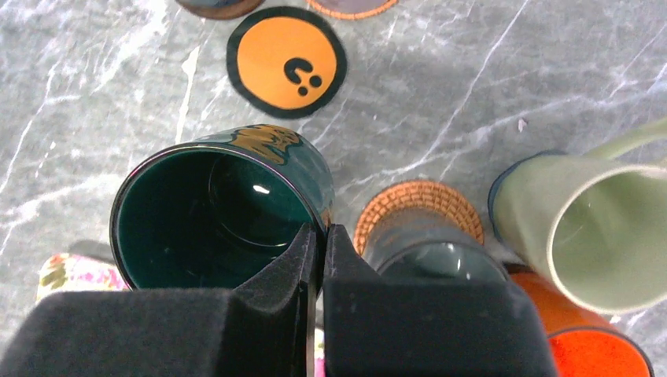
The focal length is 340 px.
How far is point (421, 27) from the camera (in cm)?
25.4
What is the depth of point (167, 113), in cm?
27.2
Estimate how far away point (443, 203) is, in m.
0.275
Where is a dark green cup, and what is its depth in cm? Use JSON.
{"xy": [216, 202], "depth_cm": 20.1}
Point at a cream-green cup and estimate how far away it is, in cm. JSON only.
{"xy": [594, 223], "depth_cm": 25.5}
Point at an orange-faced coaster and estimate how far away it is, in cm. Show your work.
Location: (285, 53)
Edges: (242, 22), (331, 99)
Size in the image = sqrt((331 - 242)^2 + (99 - 22)^2) = 118 px
True size: about 8.7 cm
Depth = focal length * true size / size in the image = 340 * 8.7 / 118 = 25.1 cm
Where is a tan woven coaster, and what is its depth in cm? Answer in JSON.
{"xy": [413, 194], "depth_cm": 27.5}
